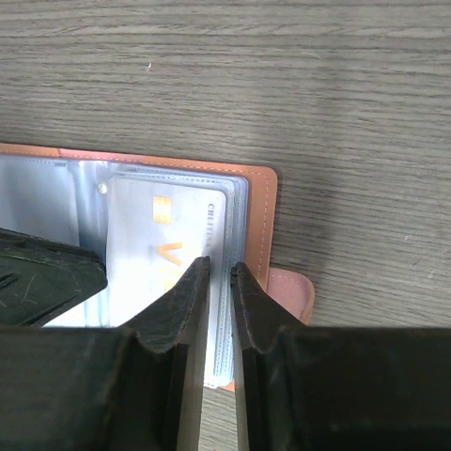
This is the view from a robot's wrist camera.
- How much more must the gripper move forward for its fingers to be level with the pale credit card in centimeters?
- roughly 1.6cm
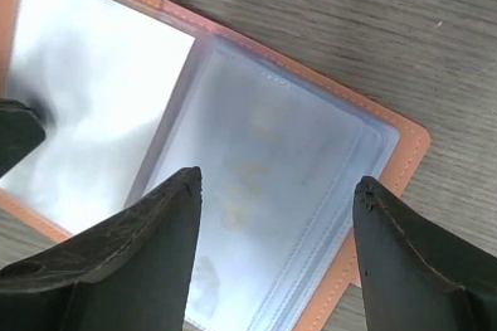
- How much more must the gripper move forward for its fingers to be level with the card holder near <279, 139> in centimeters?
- roughly 2.6cm
